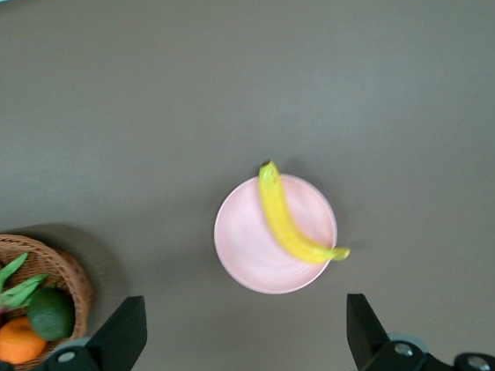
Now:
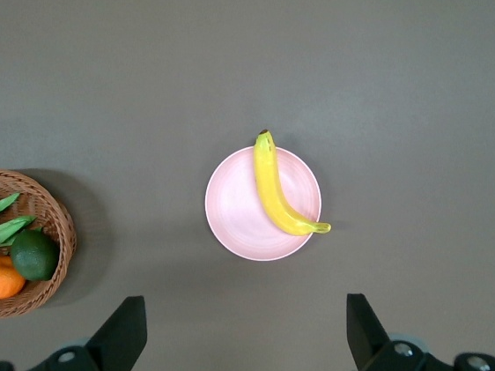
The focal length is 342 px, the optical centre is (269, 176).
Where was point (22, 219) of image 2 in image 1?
[35, 280]
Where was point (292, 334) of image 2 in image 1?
[321, 360]
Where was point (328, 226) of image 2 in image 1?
[346, 250]
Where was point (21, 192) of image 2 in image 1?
[29, 251]
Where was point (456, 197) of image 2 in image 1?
[479, 203]
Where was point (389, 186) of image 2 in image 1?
[406, 199]
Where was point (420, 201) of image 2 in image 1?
[440, 211]
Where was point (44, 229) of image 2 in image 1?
[58, 285]
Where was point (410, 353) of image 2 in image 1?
on the gripper
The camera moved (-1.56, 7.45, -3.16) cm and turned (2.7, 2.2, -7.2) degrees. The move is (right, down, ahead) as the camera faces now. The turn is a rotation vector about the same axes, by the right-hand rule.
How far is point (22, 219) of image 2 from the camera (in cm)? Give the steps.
Same point in image 1: (35, 280)
Lens distortion: small
Corrected for the turn = (35, 280) rotated by (-2.7, -2.2, 7.2) degrees = (-1, 269)
Shift in y = 269 - 219 = 50 px
Pixels from centre = 269 - 176 = 93 px
Depth = (focal length · move down - pixels from centre · move ahead) / shift = (342 · 7.45 - 93 · (-3.16)) / 50 = (2547.9 - (-293.88)) / 50 = 2841.78 / 50 = 56.8 cm
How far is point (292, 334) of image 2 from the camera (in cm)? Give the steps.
Same point in image 1: (321, 360)
Lens distortion: small
Corrected for the turn = (321, 360) rotated by (-2.7, -2.2, 7.2) degrees = (284, 385)
Shift in y = 385 - 334 = 51 px
Pixels from centre = 385 - 176 = 209 px
Depth = (focal length · move down - pixels from centre · move ahead) / shift = (342 · 7.45 - 209 · (-3.16)) / 51 = (2547.9 - (-660.44)) / 51 = 3208.34 / 51 = 62.9 cm
